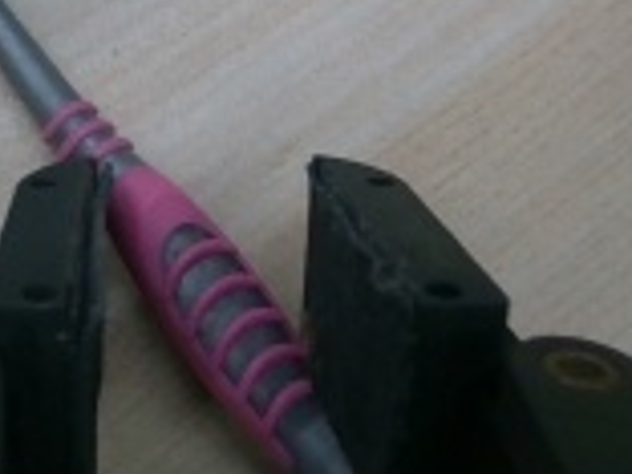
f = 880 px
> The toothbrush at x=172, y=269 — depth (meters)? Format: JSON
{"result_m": 0.092}
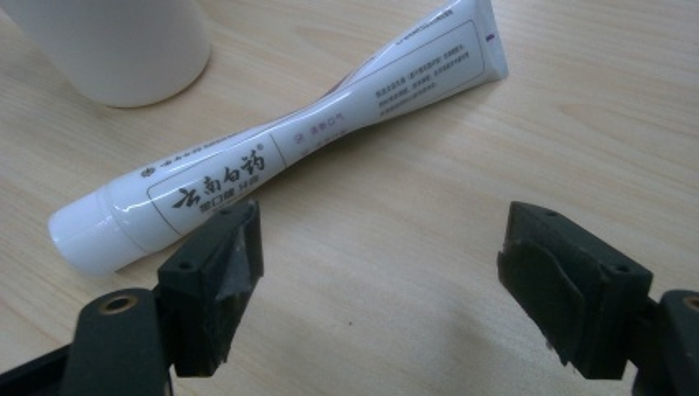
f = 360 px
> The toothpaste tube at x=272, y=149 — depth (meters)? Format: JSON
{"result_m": 0.127}
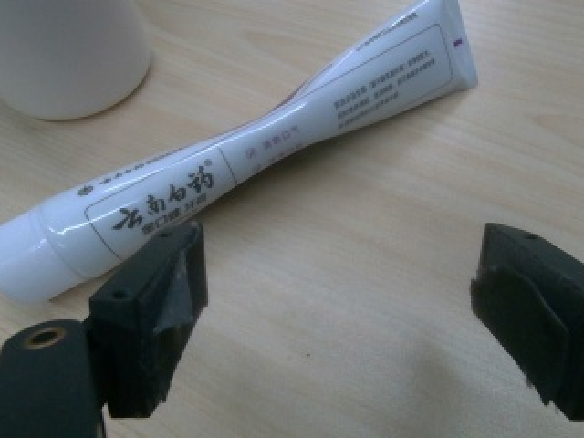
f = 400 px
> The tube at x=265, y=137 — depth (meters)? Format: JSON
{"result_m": 0.131}
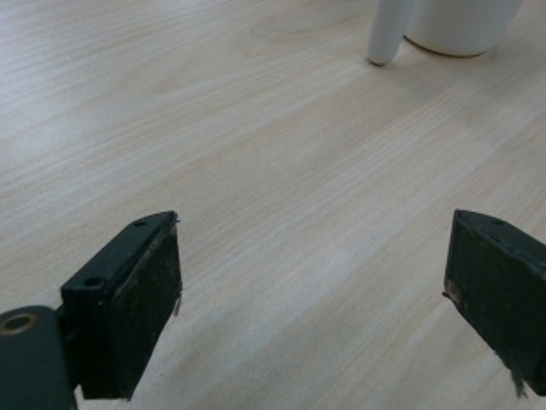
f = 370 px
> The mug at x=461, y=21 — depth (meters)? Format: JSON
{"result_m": 0.206}
